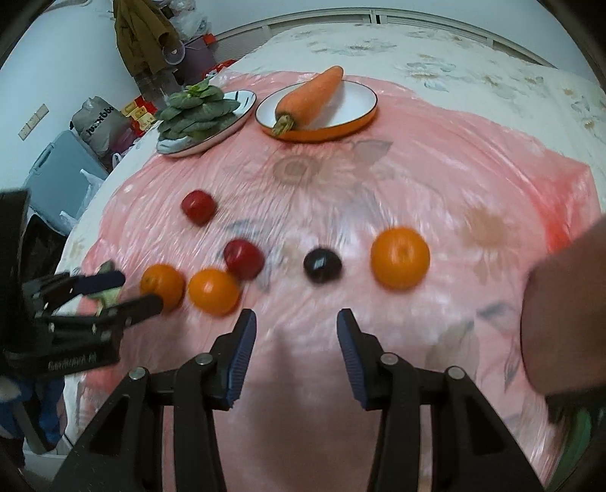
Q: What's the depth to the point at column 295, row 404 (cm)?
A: 13.3
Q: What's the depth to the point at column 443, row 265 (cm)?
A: 15.4
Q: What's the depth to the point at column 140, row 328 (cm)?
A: 18.9
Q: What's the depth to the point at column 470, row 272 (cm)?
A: 14.6
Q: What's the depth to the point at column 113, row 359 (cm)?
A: 9.3
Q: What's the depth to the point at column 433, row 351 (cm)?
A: 12.9
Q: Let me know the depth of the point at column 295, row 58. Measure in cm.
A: 44.1
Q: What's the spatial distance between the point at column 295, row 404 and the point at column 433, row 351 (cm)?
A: 10.0
